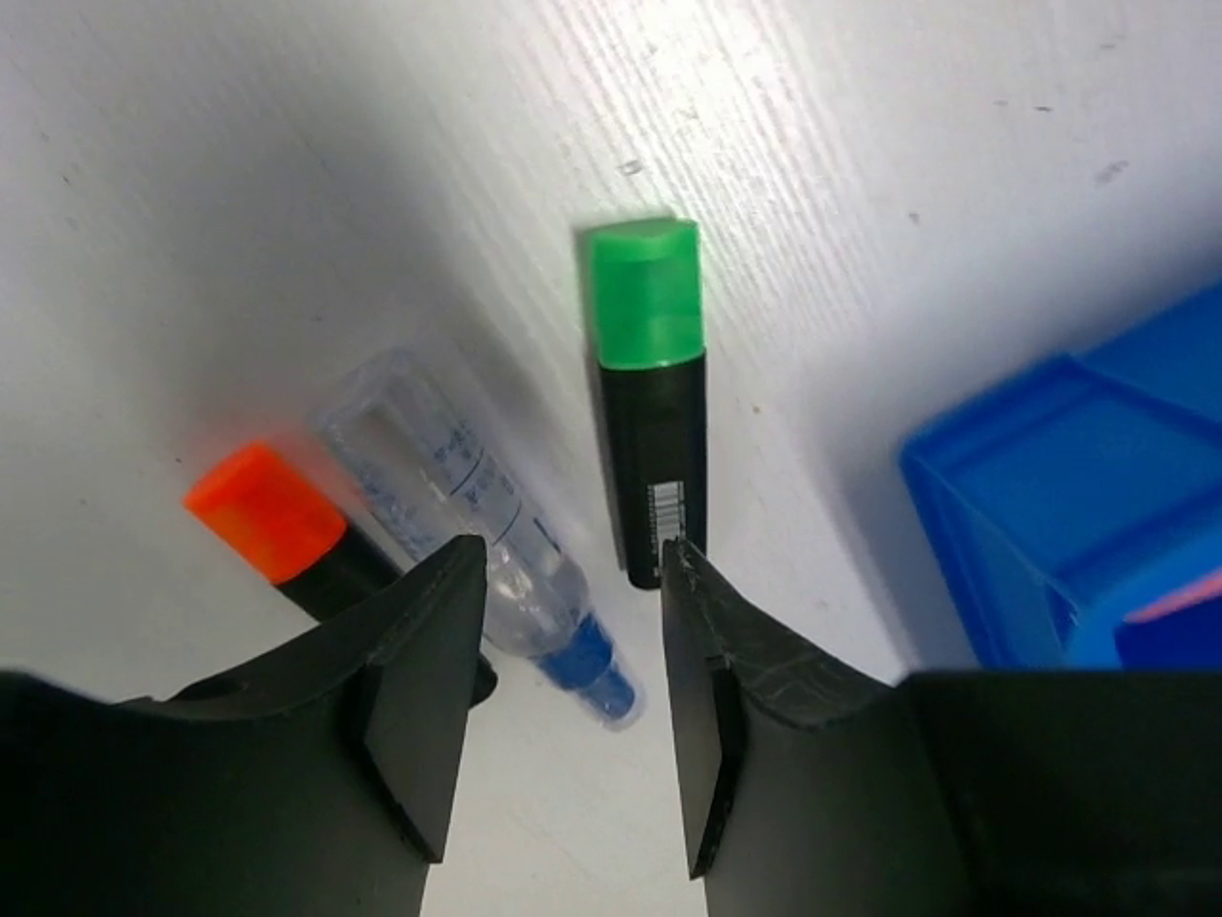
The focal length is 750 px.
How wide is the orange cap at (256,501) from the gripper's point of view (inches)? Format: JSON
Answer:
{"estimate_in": 1.3}
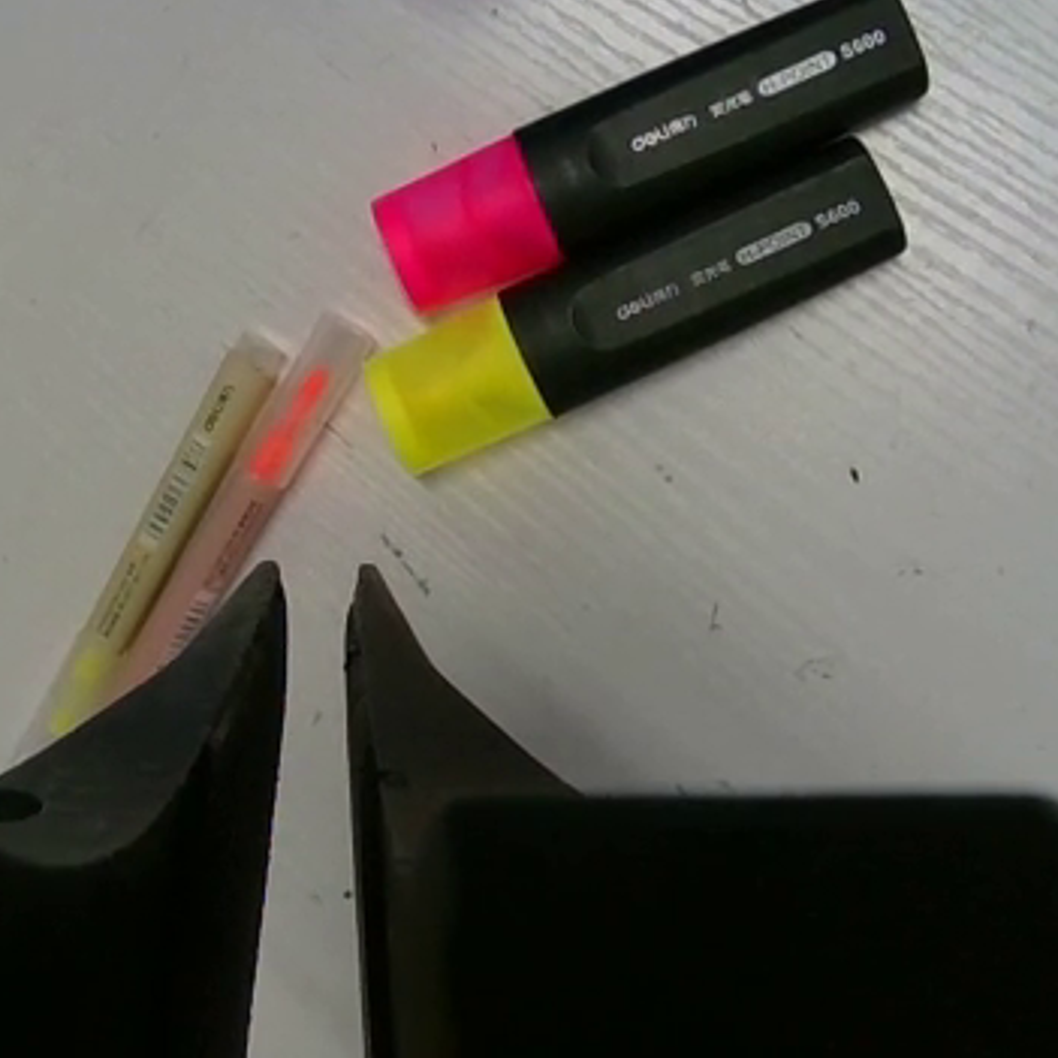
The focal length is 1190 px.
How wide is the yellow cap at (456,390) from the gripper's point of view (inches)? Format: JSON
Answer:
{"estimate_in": 1.2}
